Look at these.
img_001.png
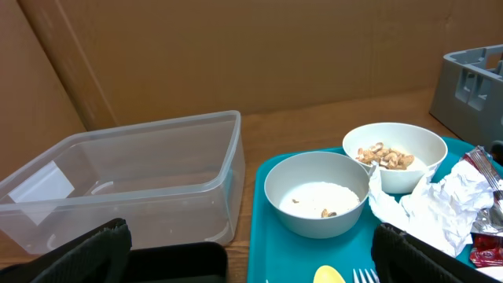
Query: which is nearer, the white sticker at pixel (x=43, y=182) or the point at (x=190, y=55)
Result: The white sticker at pixel (x=43, y=182)
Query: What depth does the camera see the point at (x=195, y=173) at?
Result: 44.8 centimetres
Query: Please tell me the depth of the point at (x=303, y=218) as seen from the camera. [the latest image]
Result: 24.9 centimetres
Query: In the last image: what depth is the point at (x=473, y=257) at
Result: 22.8 centimetres
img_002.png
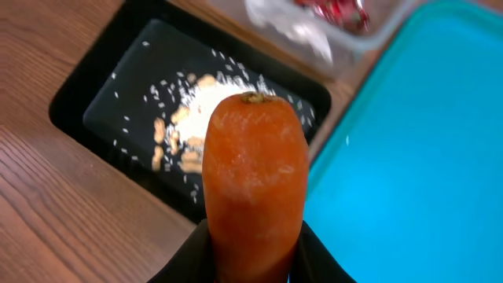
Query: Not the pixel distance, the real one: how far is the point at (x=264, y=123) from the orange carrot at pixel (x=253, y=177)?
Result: 1.5 centimetres
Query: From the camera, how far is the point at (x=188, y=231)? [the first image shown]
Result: 29.5 centimetres
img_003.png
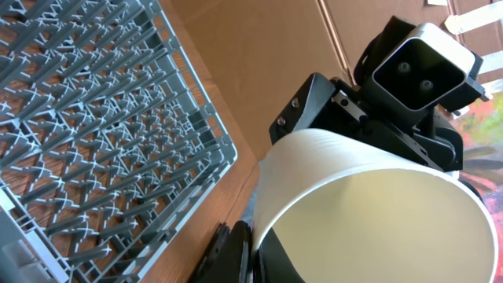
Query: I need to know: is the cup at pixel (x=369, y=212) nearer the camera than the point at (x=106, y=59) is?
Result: Yes
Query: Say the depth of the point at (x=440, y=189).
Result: 9.6 centimetres
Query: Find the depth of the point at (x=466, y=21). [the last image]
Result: 70.8 centimetres
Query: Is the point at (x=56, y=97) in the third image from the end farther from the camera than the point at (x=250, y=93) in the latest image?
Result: No
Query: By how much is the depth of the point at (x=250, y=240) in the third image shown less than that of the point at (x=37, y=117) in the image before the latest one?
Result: 25.0 centimetres
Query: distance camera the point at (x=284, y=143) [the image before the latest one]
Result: 6.9 centimetres
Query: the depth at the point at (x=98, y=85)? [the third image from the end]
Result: 66.5 centimetres
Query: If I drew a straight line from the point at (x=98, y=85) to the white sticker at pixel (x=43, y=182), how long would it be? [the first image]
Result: 36.0 centimetres
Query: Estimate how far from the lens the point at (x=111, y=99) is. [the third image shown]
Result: 51.3 centimetres
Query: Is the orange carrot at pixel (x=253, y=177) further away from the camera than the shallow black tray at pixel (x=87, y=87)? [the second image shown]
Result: No
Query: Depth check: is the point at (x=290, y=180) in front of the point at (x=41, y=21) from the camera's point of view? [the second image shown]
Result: Yes
